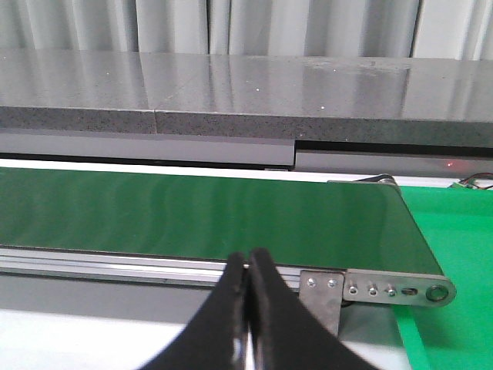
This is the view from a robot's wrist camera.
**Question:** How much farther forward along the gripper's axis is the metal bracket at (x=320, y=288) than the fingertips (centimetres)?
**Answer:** 15.5

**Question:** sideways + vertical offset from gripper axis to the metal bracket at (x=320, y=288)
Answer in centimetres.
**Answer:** right: 5.7; down: 11.9

